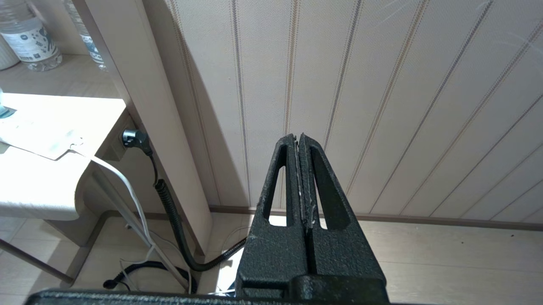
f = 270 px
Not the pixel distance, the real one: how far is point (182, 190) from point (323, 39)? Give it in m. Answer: 0.538 metres
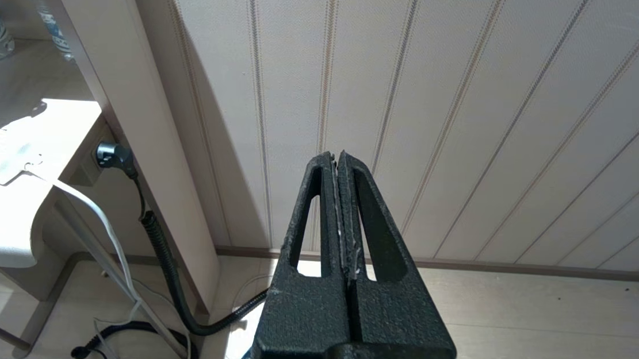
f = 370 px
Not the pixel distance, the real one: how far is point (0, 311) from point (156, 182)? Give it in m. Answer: 0.855 metres
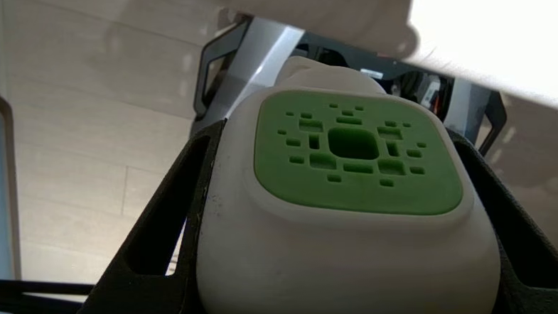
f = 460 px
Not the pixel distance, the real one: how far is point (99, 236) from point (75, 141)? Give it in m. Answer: 0.306 metres
